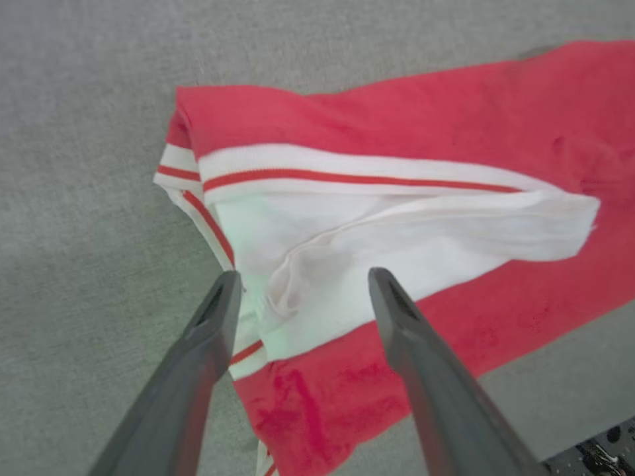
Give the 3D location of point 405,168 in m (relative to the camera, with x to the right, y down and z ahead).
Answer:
(0.043, -0.035, 0.161)

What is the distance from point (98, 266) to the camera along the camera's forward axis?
6.15 inches

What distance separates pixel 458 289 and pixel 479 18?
16.6 cm

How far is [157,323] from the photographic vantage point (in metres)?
0.161

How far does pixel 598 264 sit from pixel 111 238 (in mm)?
273

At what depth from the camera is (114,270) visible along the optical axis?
0.516 feet

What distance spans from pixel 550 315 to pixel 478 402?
6.63 inches

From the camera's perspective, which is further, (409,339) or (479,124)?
(479,124)

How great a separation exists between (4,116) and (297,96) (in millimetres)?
141

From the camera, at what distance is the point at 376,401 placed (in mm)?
163

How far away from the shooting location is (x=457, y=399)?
0.210ft

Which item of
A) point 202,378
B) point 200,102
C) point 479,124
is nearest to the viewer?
point 202,378

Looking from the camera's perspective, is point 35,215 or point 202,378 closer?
point 202,378

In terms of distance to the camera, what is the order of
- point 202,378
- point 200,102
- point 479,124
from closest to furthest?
point 202,378 < point 200,102 < point 479,124

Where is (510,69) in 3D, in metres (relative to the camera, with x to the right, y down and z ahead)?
(0.109, -0.095, 0.181)

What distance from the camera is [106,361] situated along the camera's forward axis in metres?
0.157

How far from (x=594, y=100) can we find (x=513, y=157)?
0.073 meters

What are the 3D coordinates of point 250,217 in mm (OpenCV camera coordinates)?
(-29, -9, 139)

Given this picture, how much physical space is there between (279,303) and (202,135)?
79 mm

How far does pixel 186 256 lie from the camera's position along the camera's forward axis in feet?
0.534

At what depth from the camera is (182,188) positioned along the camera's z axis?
144 millimetres

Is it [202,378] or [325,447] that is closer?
[202,378]

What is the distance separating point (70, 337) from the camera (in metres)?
0.154
